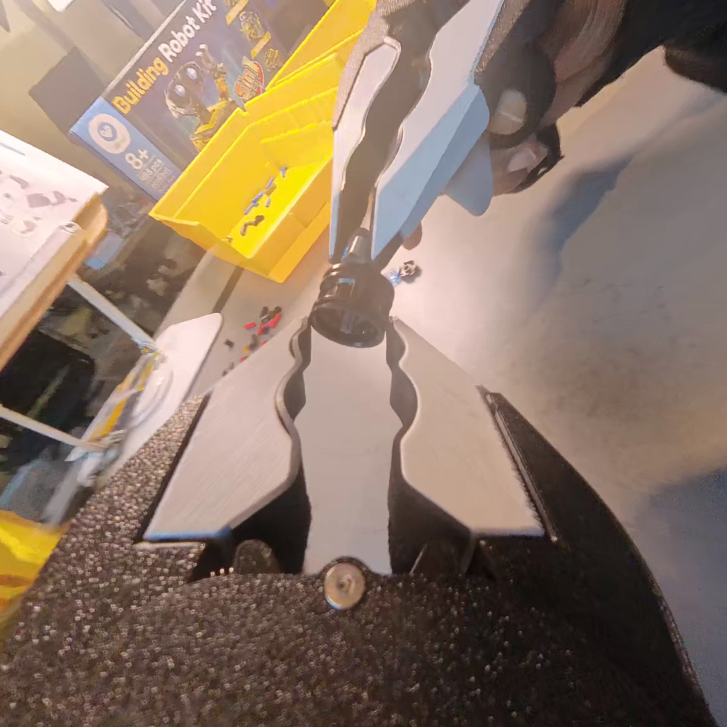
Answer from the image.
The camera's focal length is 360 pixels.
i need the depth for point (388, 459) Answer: Roughly 20.5 cm from the viewpoint.
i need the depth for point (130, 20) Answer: Roughly 47.5 cm from the viewpoint.
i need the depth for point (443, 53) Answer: Roughly 12.8 cm from the viewpoint.
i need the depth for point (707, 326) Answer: Roughly 15.1 cm from the viewpoint.
